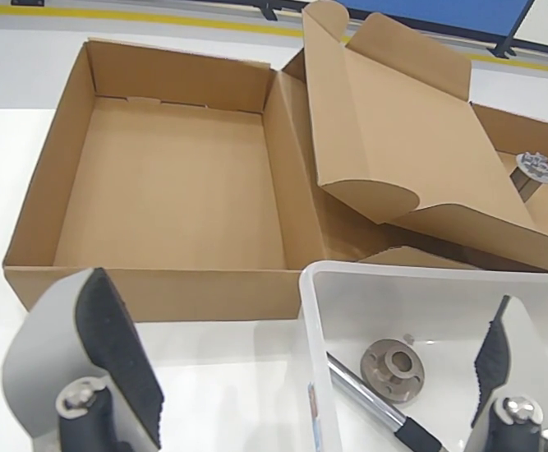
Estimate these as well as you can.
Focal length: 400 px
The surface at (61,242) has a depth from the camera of 14.3 in.
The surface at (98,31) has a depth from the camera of 72.5 in.
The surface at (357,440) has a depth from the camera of 11.6 in.
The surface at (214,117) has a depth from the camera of 21.0 in.
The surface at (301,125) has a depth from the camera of 17.4 in.
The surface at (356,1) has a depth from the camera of 87.1 in.
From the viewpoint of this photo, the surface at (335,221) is 13.9 in away.
